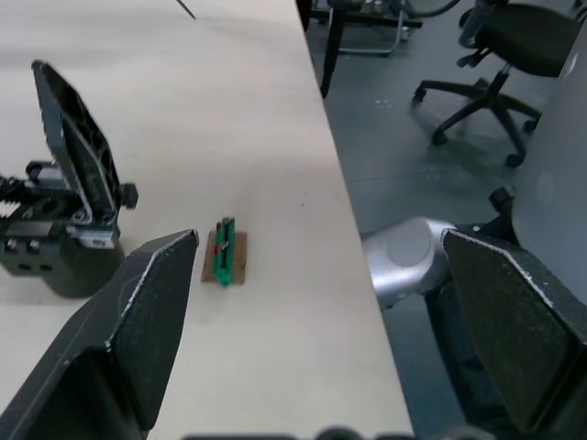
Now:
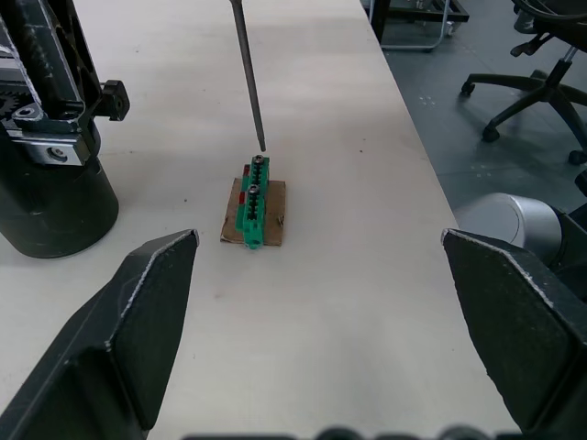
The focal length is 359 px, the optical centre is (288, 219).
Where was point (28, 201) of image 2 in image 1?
[76, 268]
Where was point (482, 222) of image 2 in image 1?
[407, 240]
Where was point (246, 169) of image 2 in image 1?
[218, 226]
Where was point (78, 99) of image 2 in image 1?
[112, 208]
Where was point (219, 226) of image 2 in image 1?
[200, 270]
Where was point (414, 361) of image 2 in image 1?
[328, 359]
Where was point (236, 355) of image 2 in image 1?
[216, 360]
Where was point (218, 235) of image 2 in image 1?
[199, 277]
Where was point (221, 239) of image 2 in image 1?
[201, 280]
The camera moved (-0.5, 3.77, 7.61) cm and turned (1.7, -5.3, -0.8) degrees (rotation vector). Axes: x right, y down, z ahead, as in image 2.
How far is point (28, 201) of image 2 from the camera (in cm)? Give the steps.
In image 1: (76, 268)
Lens distortion: small
Without the rotation = (76, 268) rotated by (-1.7, 5.3, 0.8) degrees = (117, 274)
Shift in x = 117 - 28 = 89 px
Pixels from centre = 117 - 288 = -171 px
Depth = (focal length × move right - pixels from centre × move ahead) / shift = (359 × (-0.5) - (-171) × 7.61) / 89 = (-179.5 - (-1301.31)) / 89 = 1121.81 / 89 = 12.6 cm
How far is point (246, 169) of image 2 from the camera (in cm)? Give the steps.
In image 1: (218, 226)
Lens distortion: small
Without the rotation = (218, 226) rotated by (-1.7, 5.3, 0.8) degrees = (252, 236)
Shift in y = 236 - 169 = 67 px
Pixels from centre = 236 - 219 = 17 px
Depth = (focal length × move down - pixels from centre × move ahead) / shift = (359 × 3.77 - 17 × 7.61) / 67 = (1353.43 - 129.37) / 67 = 1224.06 / 67 = 18.3 cm
